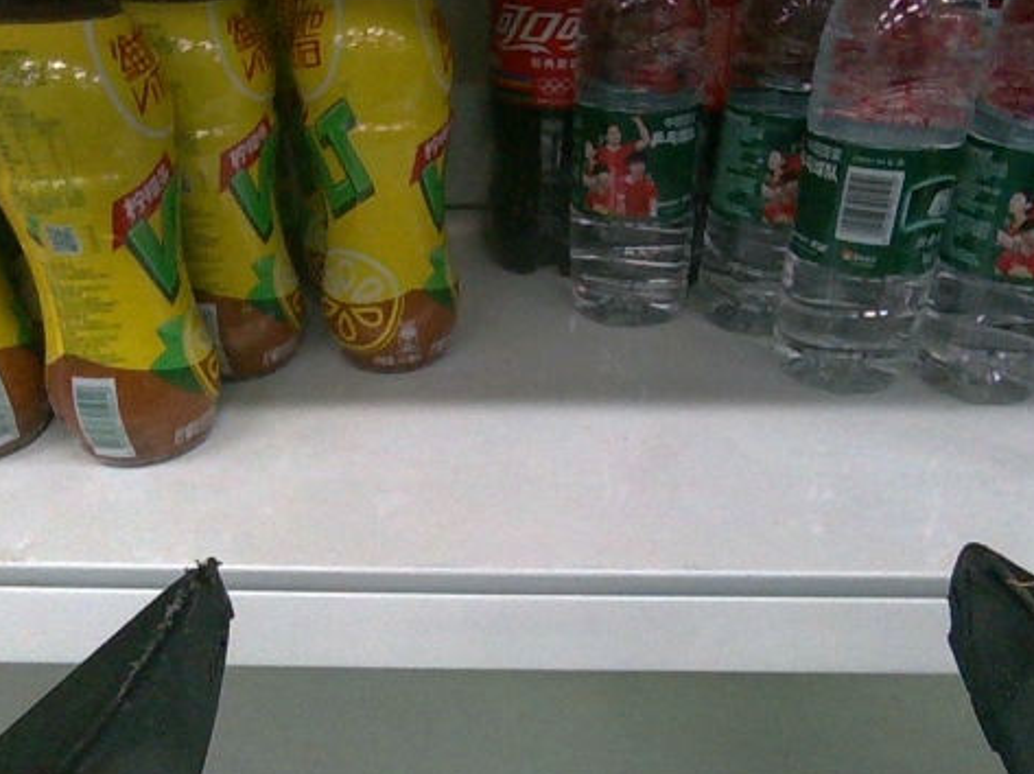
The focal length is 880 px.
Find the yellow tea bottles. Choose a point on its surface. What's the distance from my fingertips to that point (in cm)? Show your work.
Where the fingertips would meet: at (579, 606), depth: about 10.0 cm
Yellow tea bottles: at (95, 189), depth: about 29.8 cm
Forward = object depth - fingertip depth = 29.8 - 10.0 = 19.8 cm
Right of the fingertips: about -14.7 cm
Down from the fingertips: about -9.7 cm
Distance = sqrt(forward^2 + right^2 + down^2) = sqrt(19.8^2 + (-14.7)^2 + (-9.7)^2) = 26.5 cm
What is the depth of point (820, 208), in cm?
37.6
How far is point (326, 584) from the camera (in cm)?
31.1
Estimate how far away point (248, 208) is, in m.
0.381
